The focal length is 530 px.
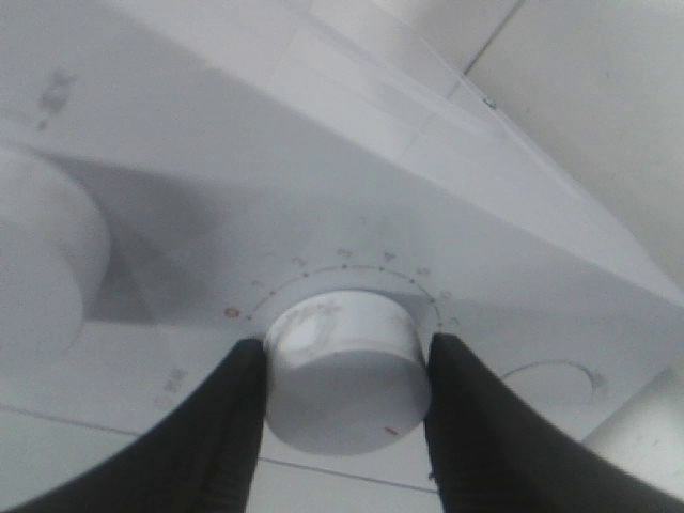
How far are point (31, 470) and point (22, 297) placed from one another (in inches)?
2.87

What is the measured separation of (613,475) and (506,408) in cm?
2.0

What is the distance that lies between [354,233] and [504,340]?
0.05 meters

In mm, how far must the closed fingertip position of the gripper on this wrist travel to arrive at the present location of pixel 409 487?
59

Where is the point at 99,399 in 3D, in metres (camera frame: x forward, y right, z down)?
(0.125, -0.056, 0.037)

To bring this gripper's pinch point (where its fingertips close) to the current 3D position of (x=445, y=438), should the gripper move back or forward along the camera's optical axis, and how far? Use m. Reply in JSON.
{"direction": "back", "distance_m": 0.027}

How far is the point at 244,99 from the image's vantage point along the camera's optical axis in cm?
8.8

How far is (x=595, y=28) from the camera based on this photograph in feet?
0.87

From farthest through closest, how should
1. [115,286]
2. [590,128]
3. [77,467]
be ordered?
[590,128]
[77,467]
[115,286]

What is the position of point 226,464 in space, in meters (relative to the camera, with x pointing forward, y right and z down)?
(0.079, -0.017, 0.033)

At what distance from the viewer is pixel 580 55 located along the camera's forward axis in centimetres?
26.9

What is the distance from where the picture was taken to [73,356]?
116 millimetres

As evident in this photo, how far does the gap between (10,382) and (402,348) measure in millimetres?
88

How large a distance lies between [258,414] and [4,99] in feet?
0.23

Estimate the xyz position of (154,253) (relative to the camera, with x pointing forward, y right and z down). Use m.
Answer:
(0.101, -0.035, 0.003)

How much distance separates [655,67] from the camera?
22.3cm

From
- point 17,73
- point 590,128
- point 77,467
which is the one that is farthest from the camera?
point 590,128

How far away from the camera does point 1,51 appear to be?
8.2 centimetres

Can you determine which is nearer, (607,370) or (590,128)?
(607,370)

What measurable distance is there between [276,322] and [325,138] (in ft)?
0.13

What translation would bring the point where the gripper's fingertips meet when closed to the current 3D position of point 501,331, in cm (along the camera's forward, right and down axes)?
(0.3, 3.6, -1.0)

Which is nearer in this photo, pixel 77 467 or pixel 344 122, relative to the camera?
pixel 344 122

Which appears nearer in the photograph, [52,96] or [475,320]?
[52,96]

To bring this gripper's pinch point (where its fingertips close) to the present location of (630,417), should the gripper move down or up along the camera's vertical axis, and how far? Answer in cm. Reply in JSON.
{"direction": "down", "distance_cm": 2.6}

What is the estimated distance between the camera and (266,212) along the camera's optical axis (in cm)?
9.8

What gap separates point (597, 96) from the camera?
0.24 m

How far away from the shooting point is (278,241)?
0.330ft
